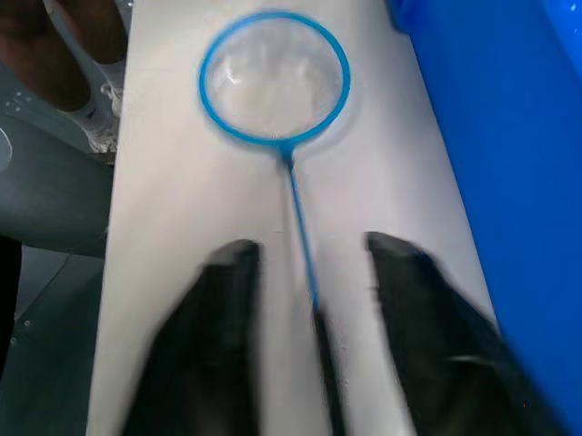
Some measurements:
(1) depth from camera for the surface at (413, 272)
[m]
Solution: It's roughly 0.075m from the lens.
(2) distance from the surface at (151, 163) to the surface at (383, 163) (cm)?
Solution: Roughly 10.3cm in a straight line.
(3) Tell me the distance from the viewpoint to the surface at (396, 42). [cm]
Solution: Looks like 17.7cm.
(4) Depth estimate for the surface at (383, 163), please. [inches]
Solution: Somewhere near 6.0in.
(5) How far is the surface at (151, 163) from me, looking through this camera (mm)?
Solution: It's about 159mm away.
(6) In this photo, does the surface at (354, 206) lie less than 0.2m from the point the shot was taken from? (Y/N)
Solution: Y
